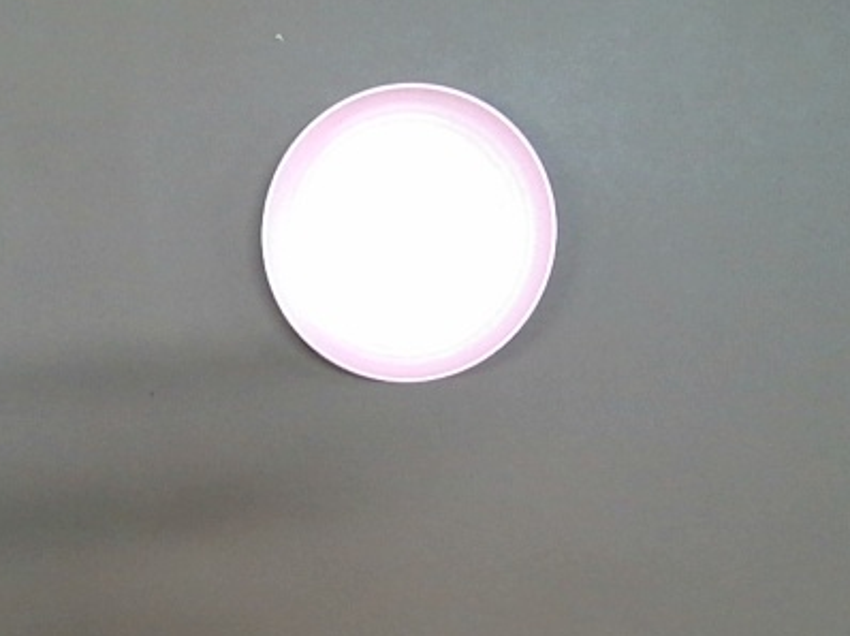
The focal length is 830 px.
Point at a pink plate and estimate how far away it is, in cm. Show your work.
Position in the image: (408, 227)
Edge pixels: (410, 84), (410, 380)
Span in the image = 380 - 84 = 296 px
True span ≈ 19.9 cm
Depth = focal length × true span / span in the image = 830 × 19.9 / 296 = 55.8 cm
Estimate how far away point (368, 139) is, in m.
0.557
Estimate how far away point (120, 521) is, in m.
0.627
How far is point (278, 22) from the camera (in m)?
0.552
